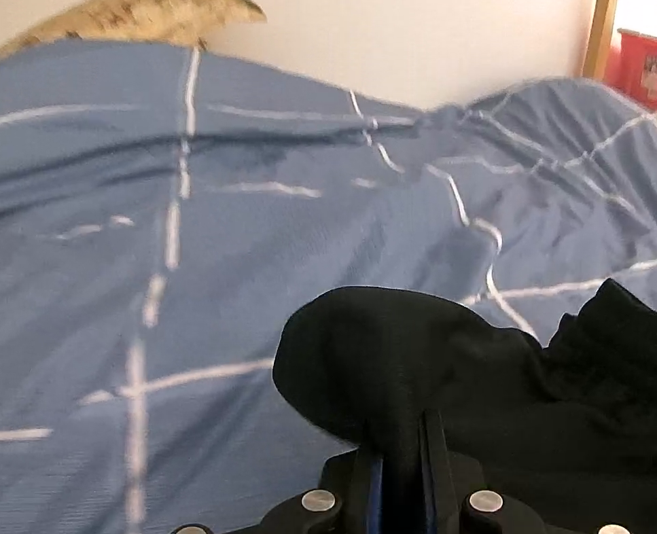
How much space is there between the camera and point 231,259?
343 mm

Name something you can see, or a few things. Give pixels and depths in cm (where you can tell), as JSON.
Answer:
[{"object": "black pants", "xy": [575, 397]}, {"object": "blue duvet", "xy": [147, 234], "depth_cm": 38.4}]

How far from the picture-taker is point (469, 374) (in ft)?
0.381

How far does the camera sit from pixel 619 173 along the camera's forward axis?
0.616 meters

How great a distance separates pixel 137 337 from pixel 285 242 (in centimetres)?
15.2

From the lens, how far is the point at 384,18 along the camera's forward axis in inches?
34.14

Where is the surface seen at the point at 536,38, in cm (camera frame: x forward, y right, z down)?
(93.9, 54.1, -66.3)

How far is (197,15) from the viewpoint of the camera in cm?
54.2

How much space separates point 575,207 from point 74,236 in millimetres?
625

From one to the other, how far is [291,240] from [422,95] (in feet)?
2.549

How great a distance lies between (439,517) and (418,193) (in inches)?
15.64

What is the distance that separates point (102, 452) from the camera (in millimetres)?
203

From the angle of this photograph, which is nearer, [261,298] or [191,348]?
[191,348]

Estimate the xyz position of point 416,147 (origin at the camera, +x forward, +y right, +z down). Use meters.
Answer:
(0.712, 0.149, -0.216)

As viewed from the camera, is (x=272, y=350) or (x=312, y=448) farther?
(x=272, y=350)

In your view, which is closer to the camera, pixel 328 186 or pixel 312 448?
pixel 312 448

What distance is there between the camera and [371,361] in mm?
102

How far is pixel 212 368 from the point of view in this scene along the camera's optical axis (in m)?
0.252
